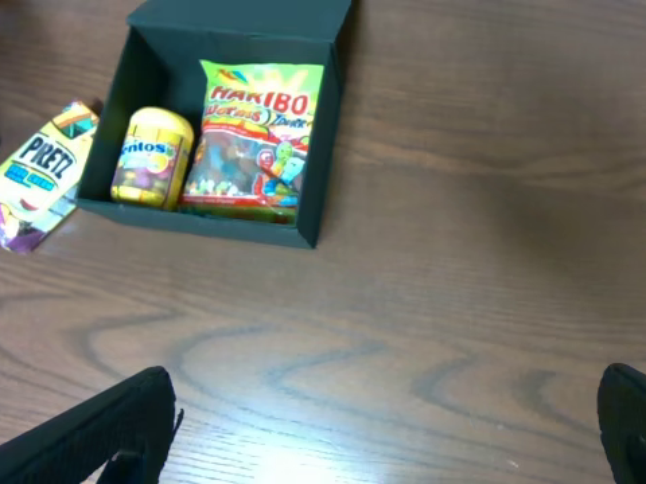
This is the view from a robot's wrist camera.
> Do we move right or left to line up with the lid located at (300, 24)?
My answer: left.
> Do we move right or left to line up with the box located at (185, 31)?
My answer: left.
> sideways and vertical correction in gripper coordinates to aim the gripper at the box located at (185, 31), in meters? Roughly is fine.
You'd move 0.19 m left and 0.08 m up.
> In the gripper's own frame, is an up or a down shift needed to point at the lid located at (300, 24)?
The gripper should go up.
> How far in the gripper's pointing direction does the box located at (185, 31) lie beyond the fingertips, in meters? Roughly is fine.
0.38 m forward.
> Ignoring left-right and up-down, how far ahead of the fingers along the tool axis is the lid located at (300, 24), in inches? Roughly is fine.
15 in along the approach axis.
